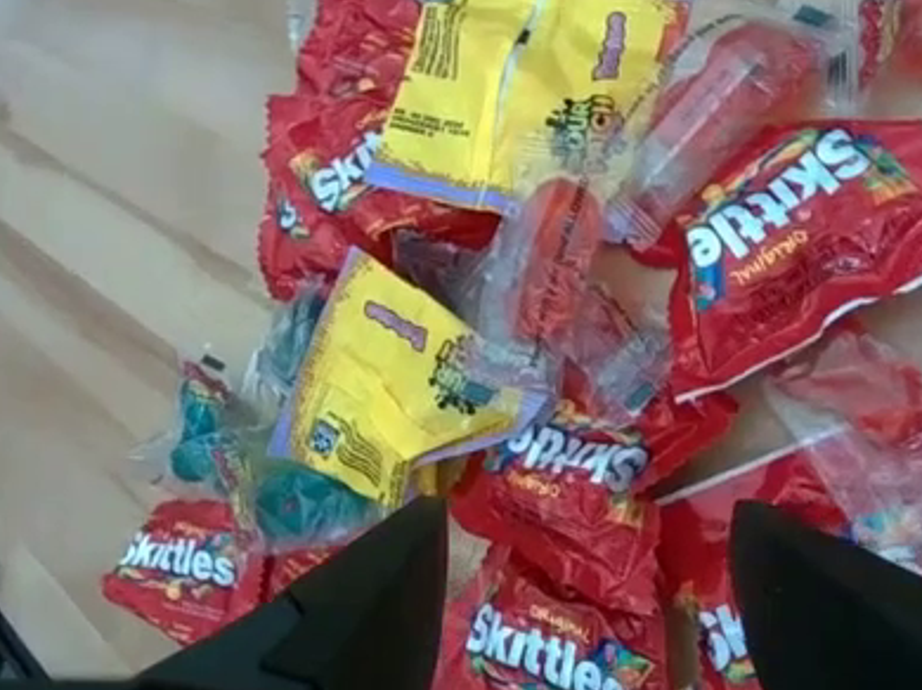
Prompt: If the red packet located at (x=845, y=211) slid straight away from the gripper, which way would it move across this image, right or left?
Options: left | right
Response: right

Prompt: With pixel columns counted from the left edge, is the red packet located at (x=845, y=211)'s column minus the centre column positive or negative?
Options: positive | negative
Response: positive

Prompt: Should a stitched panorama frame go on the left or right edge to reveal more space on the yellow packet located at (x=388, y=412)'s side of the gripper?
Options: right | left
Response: left

